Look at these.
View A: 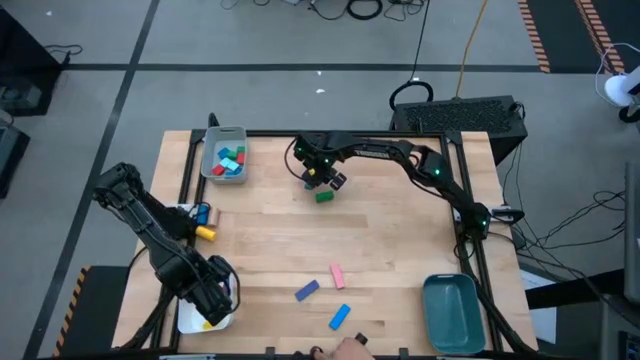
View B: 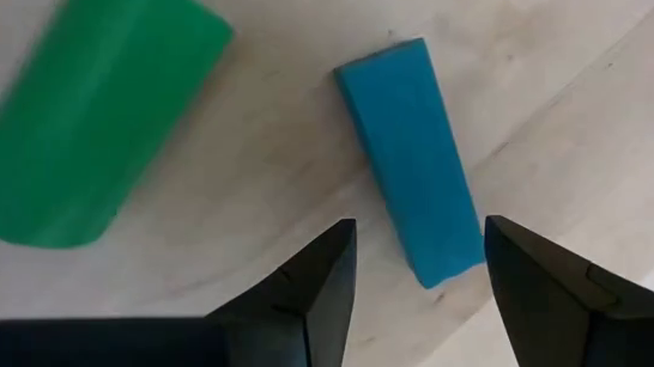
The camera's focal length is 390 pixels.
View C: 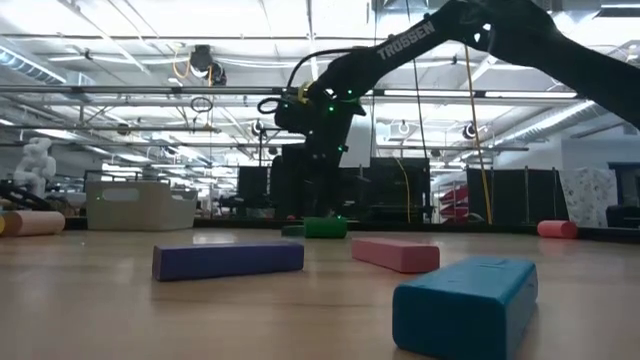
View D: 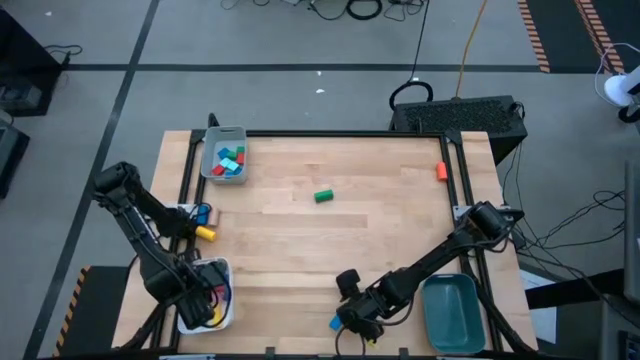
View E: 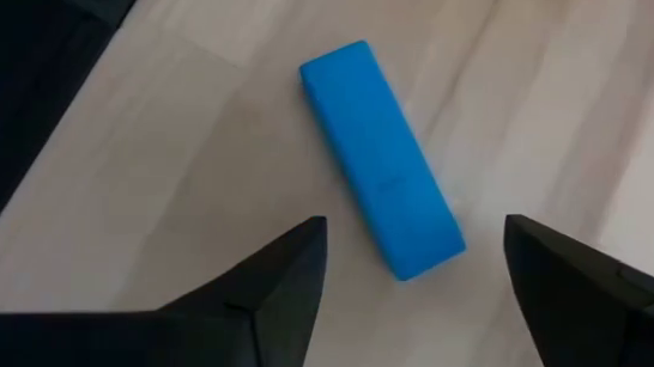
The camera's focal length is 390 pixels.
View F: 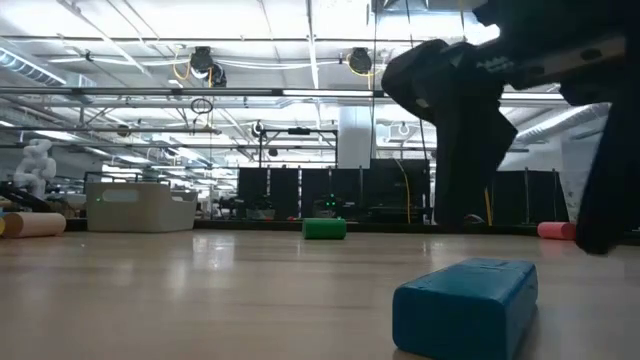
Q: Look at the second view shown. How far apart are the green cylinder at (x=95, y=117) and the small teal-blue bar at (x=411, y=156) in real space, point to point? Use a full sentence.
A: From the green cylinder at (x=95, y=117) to the small teal-blue bar at (x=411, y=156) it is 75 mm.
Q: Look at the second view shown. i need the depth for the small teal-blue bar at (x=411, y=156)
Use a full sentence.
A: Relative to the camera, the small teal-blue bar at (x=411, y=156) sits at a depth of 112 mm.
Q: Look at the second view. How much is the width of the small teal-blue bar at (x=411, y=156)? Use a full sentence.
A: The breadth of the small teal-blue bar at (x=411, y=156) is about 25 mm.
